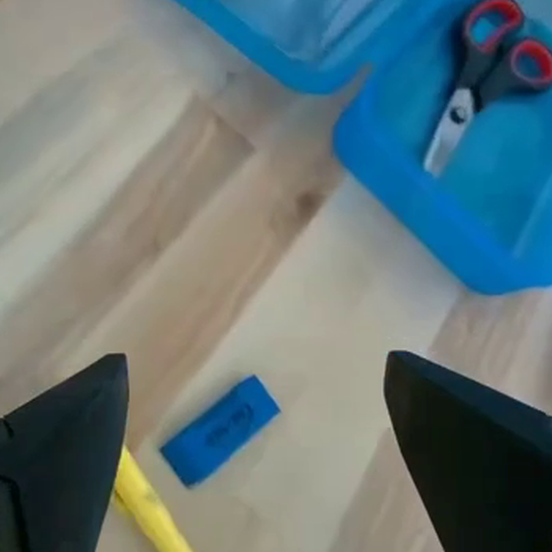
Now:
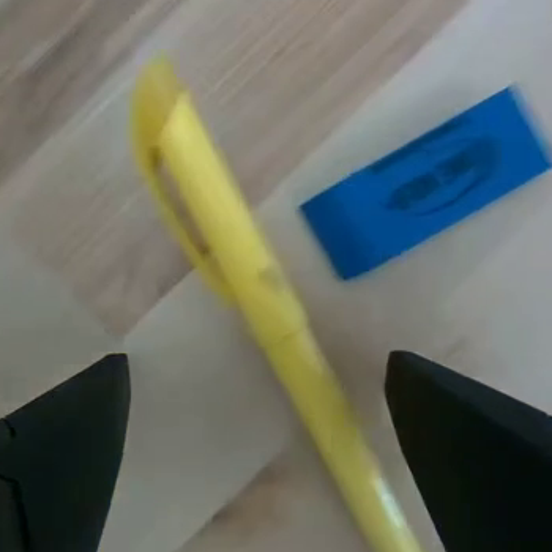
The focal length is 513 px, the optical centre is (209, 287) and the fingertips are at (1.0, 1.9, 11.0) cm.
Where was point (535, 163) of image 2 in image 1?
[270, 414]
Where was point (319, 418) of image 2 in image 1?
out of view
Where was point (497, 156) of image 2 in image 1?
[252, 412]
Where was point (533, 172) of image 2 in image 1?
[270, 418]
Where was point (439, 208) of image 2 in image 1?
[230, 441]
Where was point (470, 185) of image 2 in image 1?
[242, 427]
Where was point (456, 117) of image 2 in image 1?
[230, 391]
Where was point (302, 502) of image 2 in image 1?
out of view
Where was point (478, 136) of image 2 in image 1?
[243, 403]
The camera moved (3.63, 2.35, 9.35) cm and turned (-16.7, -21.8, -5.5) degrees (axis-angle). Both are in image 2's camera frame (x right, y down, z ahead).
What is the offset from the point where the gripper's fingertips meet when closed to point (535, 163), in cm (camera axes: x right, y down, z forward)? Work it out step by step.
Match in image 1: (270, 414)
Lens distortion: small
With the camera's turn undone = (270, 414) rotated by (16.7, 21.8, 5.5) degrees = (477, 282)
Disparity in y = 282 − 163 = 119 px
Pixels from centre = 282 − 287 = -5 px
Depth = (focal length × move down − pixels from centre × move ahead) ÷ disparity = (513 × 2.35 − (-5) × 9.35) ÷ 119 = (1205.55 − (-46.75)) ÷ 119 = 1252.3 ÷ 119 = 10.5 cm
Right of the camera = (x − centre x) × depth ÷ focal length = (535 − 209) × 10.5 ÷ 513 = 6.7 cm
Down from the camera = (y − centre y) × depth ÷ focal length = (163 − 287) × 10.5 ÷ 513 = -2.5 cm
Offset = (right, down, depth) − fingertips = (6.7, -2.5, 10.5) − (1.0, 1.9, 11.0) = (5.7, -4.4, -0.5) cm
Between the fingers? no
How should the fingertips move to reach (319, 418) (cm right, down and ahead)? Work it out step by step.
Match in image 1: out of view, so can't triangulate
Depth by eye ≈ 11.2 cm
Right of the camera = (x − centre x) × depth ÷ focal length = (319 − 209) × 11.2 ÷ 513 = 2.4 cm
Down from the camera = (y − centre y) × depth ÷ focal length = (418 − 287) × 11.2 ÷ 513 = 2.9 cm
Offset = (right, down, depth) − fingertips = (2.4, 2.9, 11.2) − (1.0, 1.9, 11.0) = (1.4, 1.0, 0.2) cm
Between the fingers? maybe
